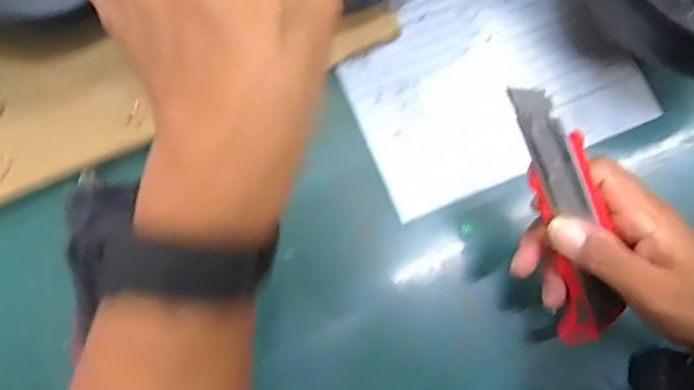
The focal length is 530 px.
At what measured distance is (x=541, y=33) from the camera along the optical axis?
391mm

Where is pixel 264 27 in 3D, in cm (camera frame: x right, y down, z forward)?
(-2.5, -5.2, 16.2)

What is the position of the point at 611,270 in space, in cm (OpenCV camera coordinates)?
(13.1, 3.7, 26.3)

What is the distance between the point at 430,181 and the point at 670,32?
0.172 m

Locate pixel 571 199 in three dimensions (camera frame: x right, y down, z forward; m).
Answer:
(0.114, 0.002, 0.268)

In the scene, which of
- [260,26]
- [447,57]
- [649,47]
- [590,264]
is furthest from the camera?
[447,57]

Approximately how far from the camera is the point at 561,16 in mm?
392

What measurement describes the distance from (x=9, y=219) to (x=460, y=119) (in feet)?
1.187

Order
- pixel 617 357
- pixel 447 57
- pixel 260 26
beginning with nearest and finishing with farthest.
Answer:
pixel 260 26 < pixel 617 357 < pixel 447 57

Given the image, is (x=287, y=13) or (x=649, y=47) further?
(x=649, y=47)

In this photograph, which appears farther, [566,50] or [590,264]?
[566,50]

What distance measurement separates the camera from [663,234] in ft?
0.862

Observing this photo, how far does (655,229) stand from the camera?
263 millimetres

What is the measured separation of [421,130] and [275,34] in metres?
0.237

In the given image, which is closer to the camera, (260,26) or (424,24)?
(260,26)

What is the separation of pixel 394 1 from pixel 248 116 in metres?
0.274

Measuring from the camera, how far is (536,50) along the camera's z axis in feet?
1.280

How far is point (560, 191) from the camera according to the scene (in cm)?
26.7

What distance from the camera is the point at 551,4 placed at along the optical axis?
393mm

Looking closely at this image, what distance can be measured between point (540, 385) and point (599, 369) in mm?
40

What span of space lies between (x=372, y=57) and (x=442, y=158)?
9.2cm

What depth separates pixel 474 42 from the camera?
0.398 meters

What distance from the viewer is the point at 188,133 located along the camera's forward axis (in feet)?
0.550
